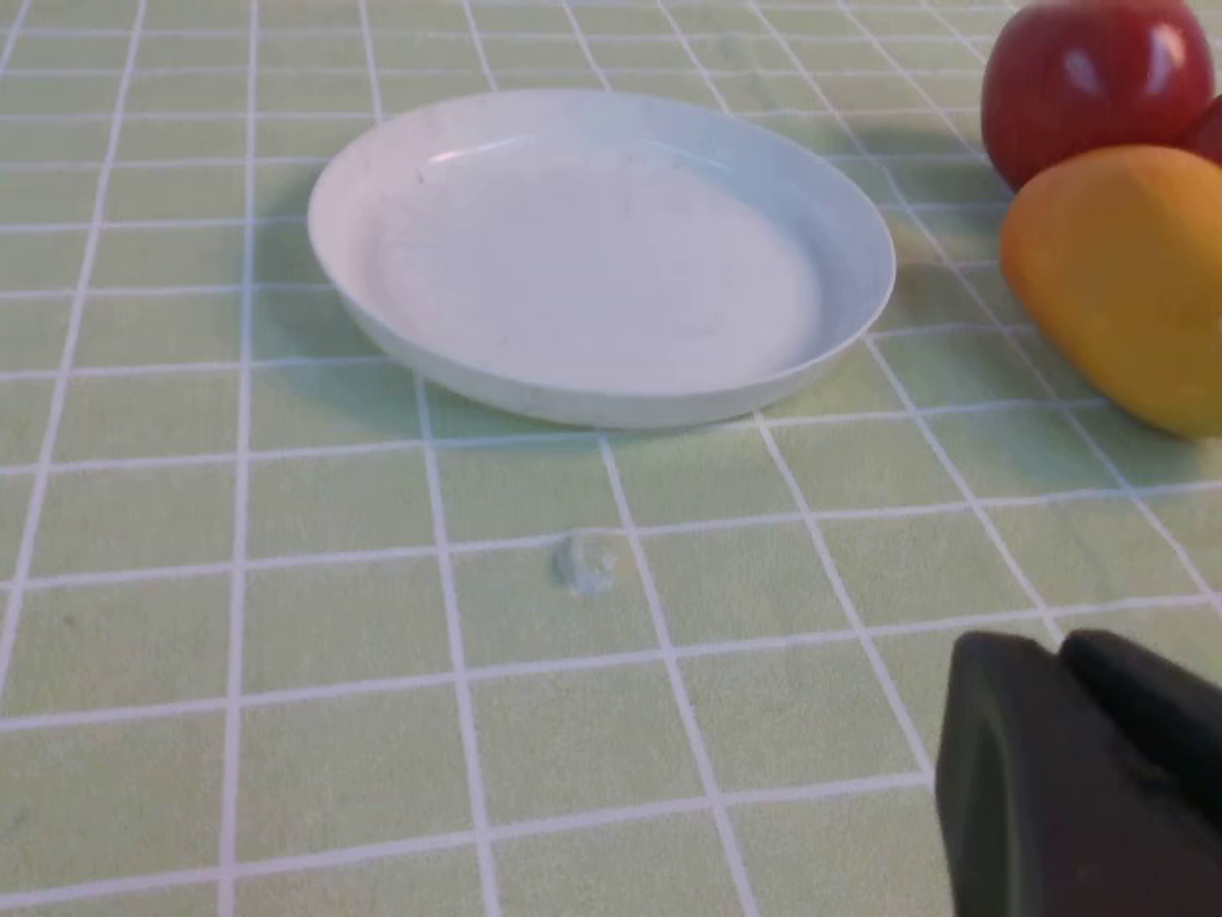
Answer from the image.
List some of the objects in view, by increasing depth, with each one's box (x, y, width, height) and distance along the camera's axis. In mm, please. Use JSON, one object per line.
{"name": "orange mango", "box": [1001, 145, 221, 292], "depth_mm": 331}
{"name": "red apple", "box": [1178, 96, 44, 70], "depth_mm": 380}
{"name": "white plate", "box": [309, 90, 586, 338], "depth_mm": 384}
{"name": "red apple", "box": [981, 0, 233, 189], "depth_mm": 398}

